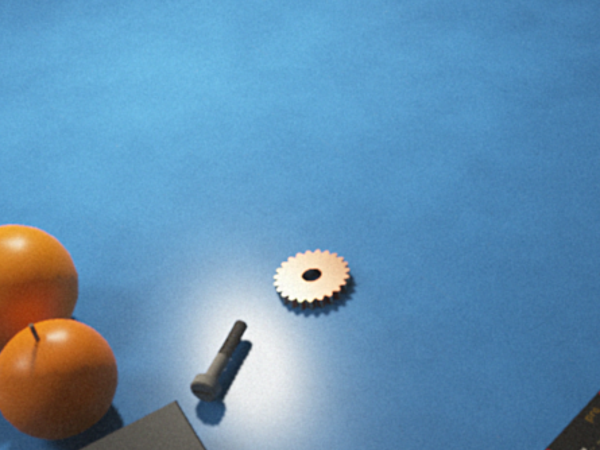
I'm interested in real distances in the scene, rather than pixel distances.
Please give distance of the spot at pixel x=2, y=395 from the spot at pixel x=374, y=293.

It's about 20.2 cm.

Which is further into the scene, the spot at pixel x=325, y=175 or the gear at x=317, y=290?

The spot at pixel x=325, y=175 is the farther one.

Are the camera and the bolt at x=209, y=380 less than 89 cm apart?

yes

Which is nearer in depth, the spot at pixel x=471, y=309 or the spot at pixel x=93, y=22?

That would be the spot at pixel x=471, y=309.

